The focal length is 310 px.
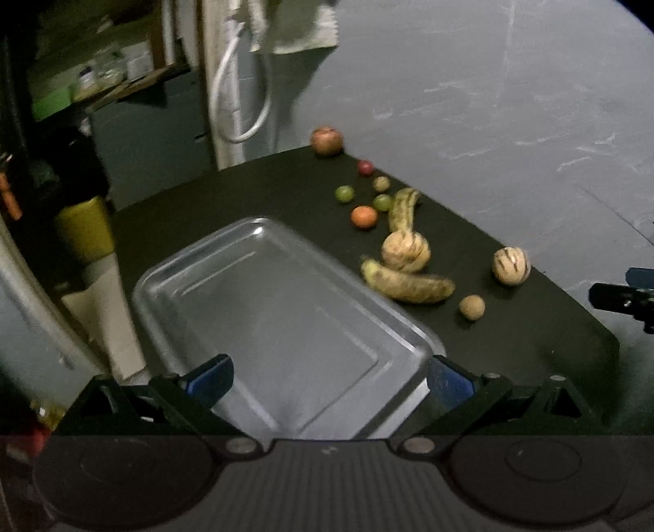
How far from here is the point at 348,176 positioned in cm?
51.8

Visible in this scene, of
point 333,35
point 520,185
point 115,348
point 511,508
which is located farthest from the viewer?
point 115,348

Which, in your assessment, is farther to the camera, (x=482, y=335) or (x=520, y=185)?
(x=520, y=185)

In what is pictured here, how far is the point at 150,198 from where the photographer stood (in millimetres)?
454

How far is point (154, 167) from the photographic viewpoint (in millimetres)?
945

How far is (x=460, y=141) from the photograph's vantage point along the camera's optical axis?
39.3 centimetres

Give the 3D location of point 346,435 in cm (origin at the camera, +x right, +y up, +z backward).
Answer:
(1.3, -12.1, -22.2)

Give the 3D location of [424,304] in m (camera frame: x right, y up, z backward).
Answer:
(0.102, -0.022, -0.322)

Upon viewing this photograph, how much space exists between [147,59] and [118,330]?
4.907 feet

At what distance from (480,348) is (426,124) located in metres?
0.35

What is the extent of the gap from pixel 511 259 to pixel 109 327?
4.719ft

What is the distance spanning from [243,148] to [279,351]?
27.73 inches

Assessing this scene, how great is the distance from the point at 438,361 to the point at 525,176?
351 millimetres

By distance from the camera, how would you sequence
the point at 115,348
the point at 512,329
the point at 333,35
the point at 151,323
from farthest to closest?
1. the point at 115,348
2. the point at 333,35
3. the point at 512,329
4. the point at 151,323

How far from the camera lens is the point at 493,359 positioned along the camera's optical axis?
10.81 inches

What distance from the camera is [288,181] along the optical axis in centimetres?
49.5

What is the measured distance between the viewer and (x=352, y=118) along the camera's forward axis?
0.54 m

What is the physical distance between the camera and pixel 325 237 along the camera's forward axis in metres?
0.39

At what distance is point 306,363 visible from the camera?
26.7 centimetres

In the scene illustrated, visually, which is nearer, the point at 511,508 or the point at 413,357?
the point at 511,508

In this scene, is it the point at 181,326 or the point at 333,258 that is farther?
the point at 333,258

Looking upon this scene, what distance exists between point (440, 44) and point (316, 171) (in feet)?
1.03

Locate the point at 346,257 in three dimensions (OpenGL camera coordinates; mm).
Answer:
(19, 32, -368)
